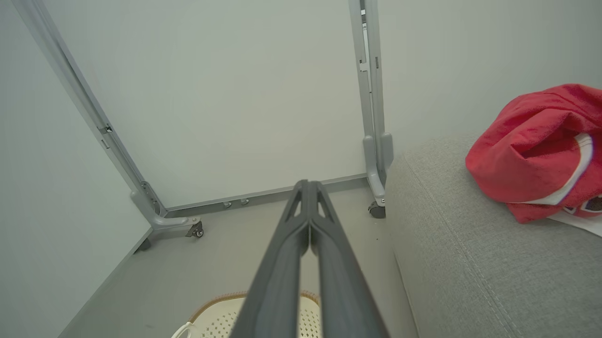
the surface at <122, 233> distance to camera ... 82 cm
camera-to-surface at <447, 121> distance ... 81 cm
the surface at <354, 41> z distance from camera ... 72 cm
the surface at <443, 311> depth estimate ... 27 cm
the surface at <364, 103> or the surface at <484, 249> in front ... The surface at <484, 249>
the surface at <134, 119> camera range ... 87 cm
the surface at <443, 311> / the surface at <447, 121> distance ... 73 cm
